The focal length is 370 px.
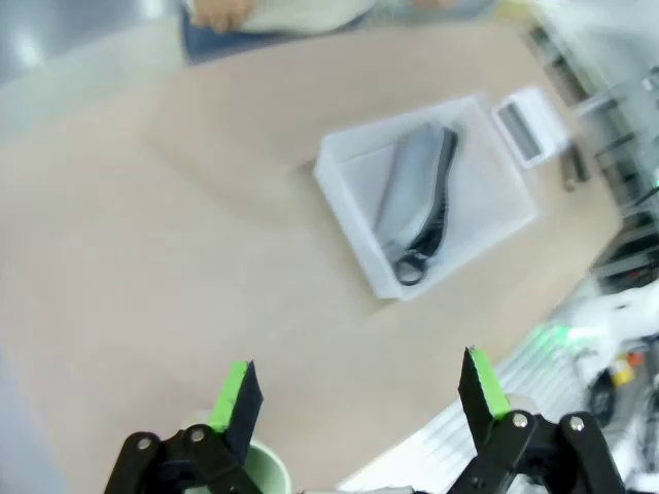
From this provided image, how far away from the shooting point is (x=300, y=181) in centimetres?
48.6

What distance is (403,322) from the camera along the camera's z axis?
490 mm

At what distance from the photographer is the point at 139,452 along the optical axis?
0.270ft

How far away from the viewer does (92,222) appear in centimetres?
38.8

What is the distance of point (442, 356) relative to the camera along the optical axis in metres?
0.499

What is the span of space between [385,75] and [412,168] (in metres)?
0.214

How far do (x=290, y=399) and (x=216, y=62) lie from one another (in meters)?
0.480

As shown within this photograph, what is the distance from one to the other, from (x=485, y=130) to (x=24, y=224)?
67.8 centimetres

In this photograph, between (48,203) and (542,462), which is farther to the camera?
(48,203)

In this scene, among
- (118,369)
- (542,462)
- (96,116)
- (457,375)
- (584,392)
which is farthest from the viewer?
(584,392)

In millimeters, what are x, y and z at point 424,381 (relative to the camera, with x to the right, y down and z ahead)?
(131, 177, 483)

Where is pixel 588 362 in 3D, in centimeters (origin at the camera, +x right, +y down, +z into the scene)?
(64.0, 27.3, 74.0)

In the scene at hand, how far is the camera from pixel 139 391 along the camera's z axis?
0.364 meters

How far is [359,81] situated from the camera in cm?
55.7

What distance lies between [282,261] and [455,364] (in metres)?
0.288

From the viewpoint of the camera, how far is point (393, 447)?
447 mm

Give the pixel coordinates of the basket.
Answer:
(350,197)

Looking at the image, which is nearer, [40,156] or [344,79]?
[40,156]
